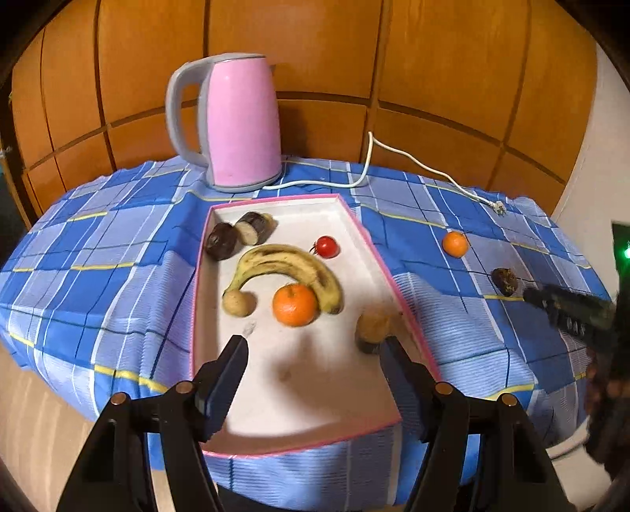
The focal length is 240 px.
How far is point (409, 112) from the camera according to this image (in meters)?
0.43

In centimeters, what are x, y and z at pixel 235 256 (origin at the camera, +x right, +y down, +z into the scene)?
(-9.4, -2.2, 28.2)

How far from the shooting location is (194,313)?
0.19 metres

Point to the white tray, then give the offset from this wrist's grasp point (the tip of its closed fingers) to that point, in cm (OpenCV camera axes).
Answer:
(267,387), offset (-3.6, 5.7, 4.9)

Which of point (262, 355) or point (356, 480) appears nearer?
point (356, 480)

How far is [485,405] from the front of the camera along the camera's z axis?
6.3 centimetres

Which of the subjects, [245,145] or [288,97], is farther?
[288,97]

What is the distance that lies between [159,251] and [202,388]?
286mm

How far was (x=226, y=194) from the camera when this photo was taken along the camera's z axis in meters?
0.39

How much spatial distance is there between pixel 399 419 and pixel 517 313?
26.0cm

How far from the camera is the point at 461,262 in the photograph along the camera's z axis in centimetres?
31.9

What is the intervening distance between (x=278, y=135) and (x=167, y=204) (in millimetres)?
233

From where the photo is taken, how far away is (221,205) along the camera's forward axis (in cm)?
31.1

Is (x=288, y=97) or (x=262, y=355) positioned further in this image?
(x=288, y=97)

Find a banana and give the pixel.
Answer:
(291, 264)

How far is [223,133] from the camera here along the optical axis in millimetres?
310

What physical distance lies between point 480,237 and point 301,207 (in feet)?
1.09

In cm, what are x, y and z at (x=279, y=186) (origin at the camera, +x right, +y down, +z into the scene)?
(-5.7, -15.2, 39.4)

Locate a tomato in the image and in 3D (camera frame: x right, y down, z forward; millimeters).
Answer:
(326,246), at (15, -32, 275)

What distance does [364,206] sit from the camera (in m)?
0.37
